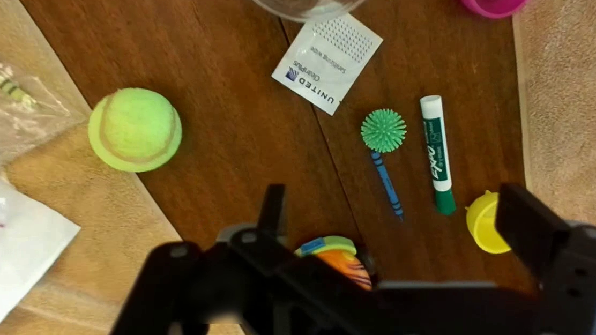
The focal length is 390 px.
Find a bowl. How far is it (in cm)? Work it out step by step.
Location: (481, 220)
Opposite edges: (479, 196), (492, 253)
Span in pixels = √((492 − 479)² + (253 − 196)²) = 58 px
Physical span ≈ 6.0 cm
Depth = focal length × physical span ÷ span in pixels = 390 × 6.0 ÷ 58 = 40.3 cm
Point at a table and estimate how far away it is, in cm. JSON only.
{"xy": [226, 120], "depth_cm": 34.3}
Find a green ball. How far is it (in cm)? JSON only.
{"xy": [384, 130], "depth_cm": 33.5}
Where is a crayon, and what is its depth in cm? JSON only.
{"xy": [386, 185], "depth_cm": 37.2}
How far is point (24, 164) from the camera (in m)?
0.317
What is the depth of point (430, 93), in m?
0.365
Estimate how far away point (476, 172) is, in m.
0.398
